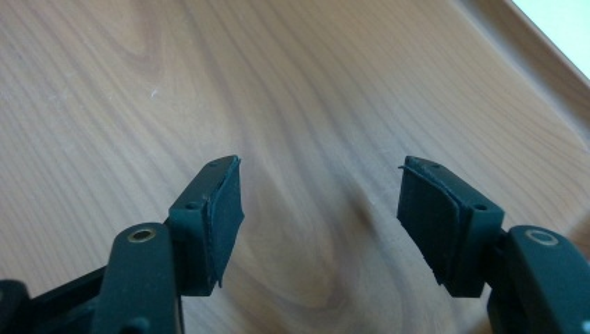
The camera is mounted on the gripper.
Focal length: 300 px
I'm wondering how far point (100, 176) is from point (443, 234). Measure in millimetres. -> 122 mm
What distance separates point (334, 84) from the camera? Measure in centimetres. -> 13.1 cm
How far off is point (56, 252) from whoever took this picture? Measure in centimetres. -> 11.2 cm
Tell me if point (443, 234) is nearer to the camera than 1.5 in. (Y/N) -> N
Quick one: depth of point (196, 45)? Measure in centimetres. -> 13.0 cm
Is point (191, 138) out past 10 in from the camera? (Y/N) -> N
